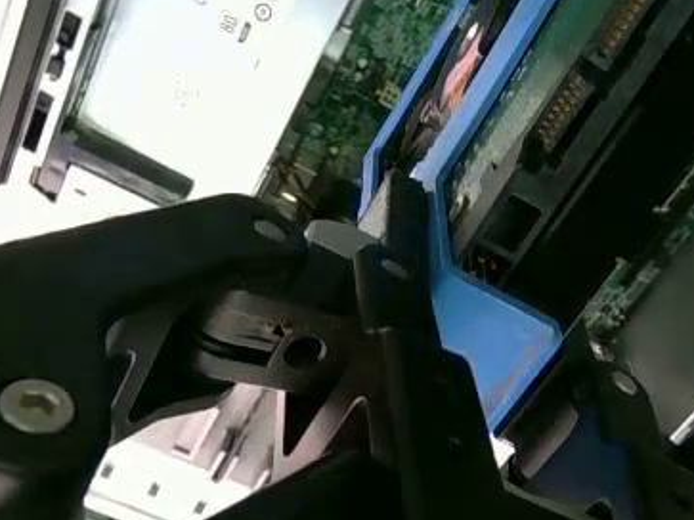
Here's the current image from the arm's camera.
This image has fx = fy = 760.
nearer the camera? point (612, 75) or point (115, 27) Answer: Point (612, 75)
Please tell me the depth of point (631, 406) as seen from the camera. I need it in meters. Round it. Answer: 0.12 m
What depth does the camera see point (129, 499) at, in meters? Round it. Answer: 0.63 m
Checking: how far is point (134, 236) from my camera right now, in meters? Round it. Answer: 0.10 m
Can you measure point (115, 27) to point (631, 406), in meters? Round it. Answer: 0.25 m
